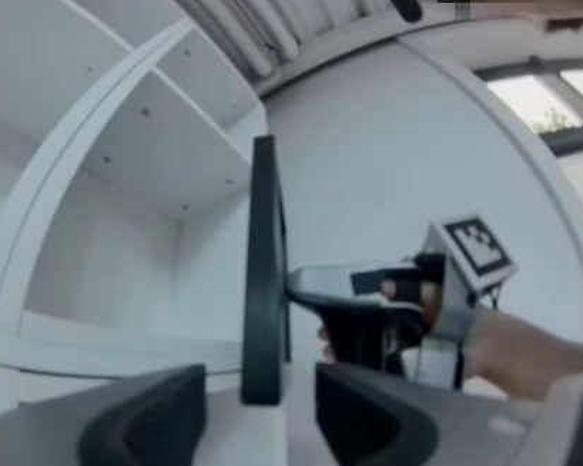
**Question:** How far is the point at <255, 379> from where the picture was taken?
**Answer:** about 6.8 centimetres

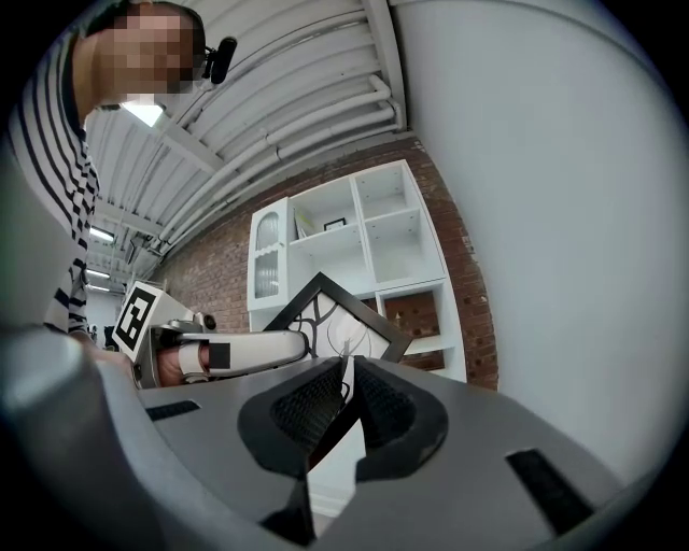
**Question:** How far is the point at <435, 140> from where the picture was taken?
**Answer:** about 83.1 centimetres

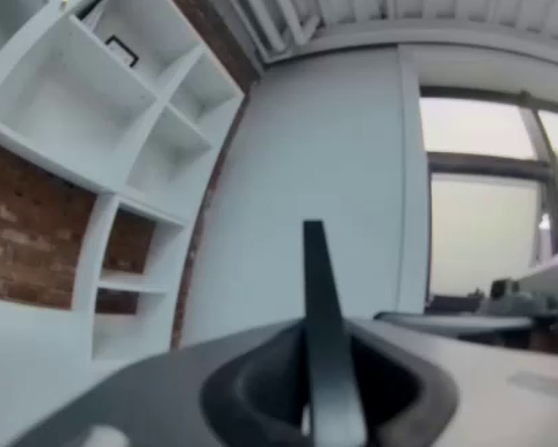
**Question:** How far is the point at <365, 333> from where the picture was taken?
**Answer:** about 7.8 centimetres

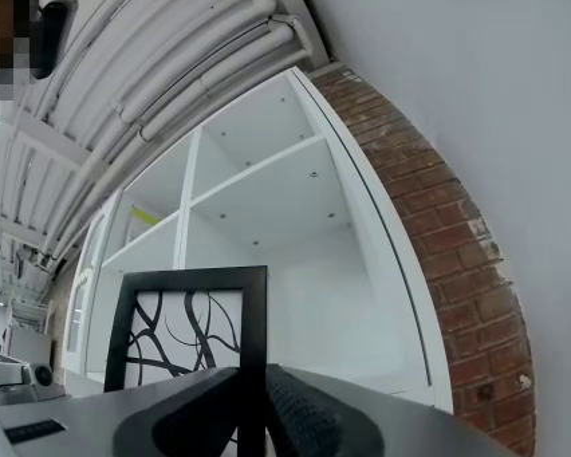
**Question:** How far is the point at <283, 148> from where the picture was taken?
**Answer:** about 62.5 centimetres

